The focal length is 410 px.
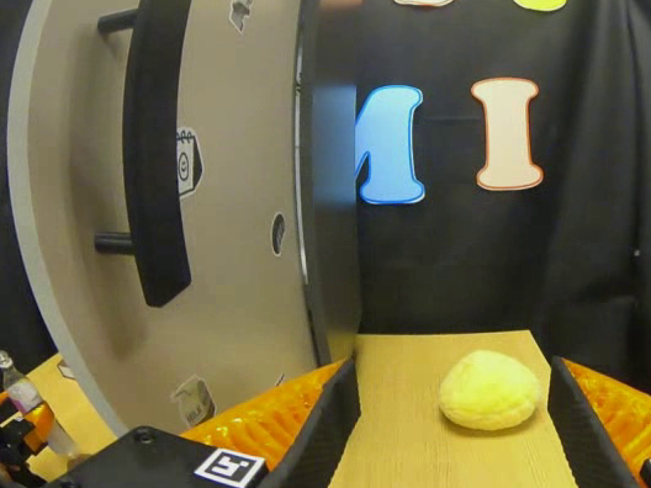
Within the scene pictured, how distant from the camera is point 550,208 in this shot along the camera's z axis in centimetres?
79.1

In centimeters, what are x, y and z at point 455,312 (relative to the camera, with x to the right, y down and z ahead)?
(29.6, 18.7, 87.9)

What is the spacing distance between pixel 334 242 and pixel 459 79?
1.796 feet

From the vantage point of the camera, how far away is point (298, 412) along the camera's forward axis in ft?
0.387

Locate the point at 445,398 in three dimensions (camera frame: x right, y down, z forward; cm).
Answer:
(16.1, 26.8, 53.4)

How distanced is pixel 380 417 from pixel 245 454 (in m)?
0.531

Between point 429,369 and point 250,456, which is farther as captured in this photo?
point 429,369

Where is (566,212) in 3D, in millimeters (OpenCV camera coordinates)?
(550, -76, 782)

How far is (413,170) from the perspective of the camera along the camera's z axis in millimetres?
807

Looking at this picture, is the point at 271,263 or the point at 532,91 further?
the point at 532,91

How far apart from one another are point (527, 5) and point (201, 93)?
0.920 meters

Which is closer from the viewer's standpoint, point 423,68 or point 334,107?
point 334,107

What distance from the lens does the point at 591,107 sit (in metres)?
0.702

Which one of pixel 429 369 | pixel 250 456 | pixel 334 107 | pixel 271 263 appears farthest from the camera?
pixel 429 369

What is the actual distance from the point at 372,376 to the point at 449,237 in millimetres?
383

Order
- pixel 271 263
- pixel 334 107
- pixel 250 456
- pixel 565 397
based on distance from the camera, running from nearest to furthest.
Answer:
pixel 250 456
pixel 565 397
pixel 271 263
pixel 334 107

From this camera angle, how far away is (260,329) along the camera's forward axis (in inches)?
12.44

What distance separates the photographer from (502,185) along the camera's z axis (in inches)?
31.23

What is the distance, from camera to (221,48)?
0.218 m

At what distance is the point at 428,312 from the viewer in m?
0.888

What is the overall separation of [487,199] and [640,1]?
2.385 feet

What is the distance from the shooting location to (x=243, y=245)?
11.52 inches

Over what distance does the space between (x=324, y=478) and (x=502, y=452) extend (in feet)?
1.508
